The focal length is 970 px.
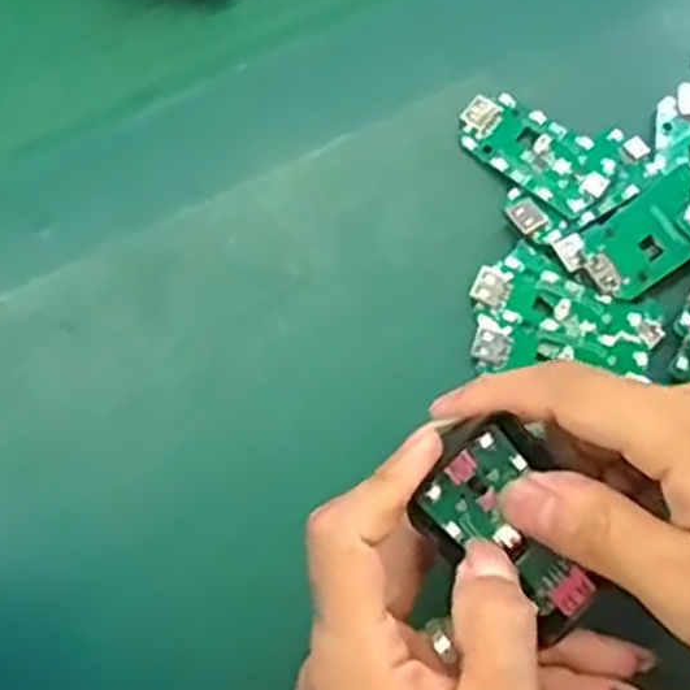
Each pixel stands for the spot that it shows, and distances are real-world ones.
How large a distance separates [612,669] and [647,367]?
11.1 centimetres

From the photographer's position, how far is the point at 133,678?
36.0 centimetres

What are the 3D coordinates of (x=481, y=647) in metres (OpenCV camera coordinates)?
(0.037, 0.081, 0.269)

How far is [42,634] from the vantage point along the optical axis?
1.168 feet

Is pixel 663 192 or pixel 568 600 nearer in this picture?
pixel 568 600

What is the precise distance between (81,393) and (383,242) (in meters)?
0.128

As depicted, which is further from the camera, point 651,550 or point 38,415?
point 38,415

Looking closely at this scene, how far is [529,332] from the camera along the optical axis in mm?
366

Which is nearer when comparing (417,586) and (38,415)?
(417,586)

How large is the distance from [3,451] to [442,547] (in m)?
0.171

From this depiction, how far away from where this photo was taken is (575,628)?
0.303 m

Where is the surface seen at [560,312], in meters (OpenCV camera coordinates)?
(0.082, -0.013, 0.366)

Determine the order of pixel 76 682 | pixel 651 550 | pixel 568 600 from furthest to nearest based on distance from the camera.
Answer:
pixel 76 682 → pixel 568 600 → pixel 651 550

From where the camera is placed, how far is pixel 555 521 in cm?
28.7

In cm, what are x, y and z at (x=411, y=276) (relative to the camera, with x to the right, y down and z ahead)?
(2.6, -2.7, 37.5)

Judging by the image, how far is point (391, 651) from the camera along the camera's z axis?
26.3cm

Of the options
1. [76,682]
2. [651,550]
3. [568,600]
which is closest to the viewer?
[651,550]

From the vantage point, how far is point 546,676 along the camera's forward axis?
0.302 m

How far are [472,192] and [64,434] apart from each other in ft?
0.594

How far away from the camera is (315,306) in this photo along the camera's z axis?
1.241ft

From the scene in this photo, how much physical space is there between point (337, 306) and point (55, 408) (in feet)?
0.368

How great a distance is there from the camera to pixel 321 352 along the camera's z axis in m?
0.379

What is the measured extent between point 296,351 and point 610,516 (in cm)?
14.6
